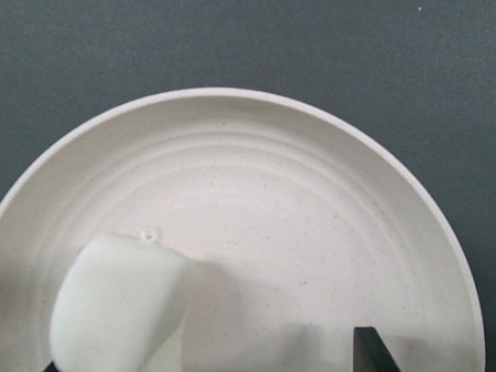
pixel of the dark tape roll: not in this picture
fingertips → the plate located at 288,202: 2.5 in
